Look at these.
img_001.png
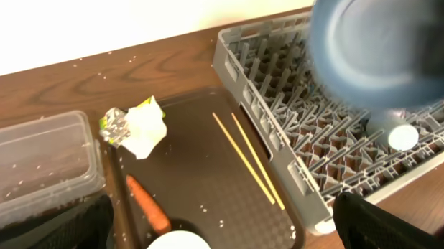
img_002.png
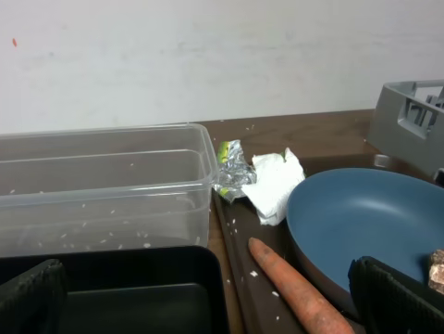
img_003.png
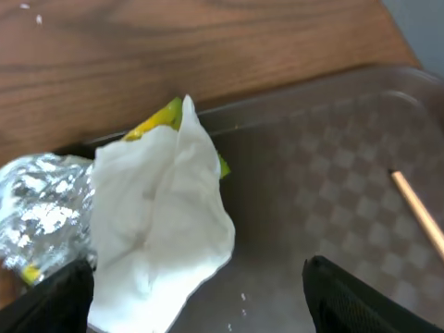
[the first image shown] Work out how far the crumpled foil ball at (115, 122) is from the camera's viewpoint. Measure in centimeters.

Roughly 45.0 centimeters.

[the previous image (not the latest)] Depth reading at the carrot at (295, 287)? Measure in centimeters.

Roughly 25.2 centimeters.

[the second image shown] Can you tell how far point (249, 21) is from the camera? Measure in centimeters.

Roughly 54.6 centimeters.

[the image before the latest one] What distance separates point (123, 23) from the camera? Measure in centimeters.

Roughly 50.6 centimeters.

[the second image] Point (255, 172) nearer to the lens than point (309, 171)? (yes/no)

Yes.

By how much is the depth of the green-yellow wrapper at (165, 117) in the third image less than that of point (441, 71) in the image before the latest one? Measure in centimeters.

50.8 centimeters.

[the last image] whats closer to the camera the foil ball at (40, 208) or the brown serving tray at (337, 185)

The foil ball.

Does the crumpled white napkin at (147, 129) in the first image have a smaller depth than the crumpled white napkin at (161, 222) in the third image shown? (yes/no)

No.

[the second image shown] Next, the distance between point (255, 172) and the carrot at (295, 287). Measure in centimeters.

Roughly 15.8 centimeters.

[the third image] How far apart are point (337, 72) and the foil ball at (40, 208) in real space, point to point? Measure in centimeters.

Roughly 21.3 centimeters.

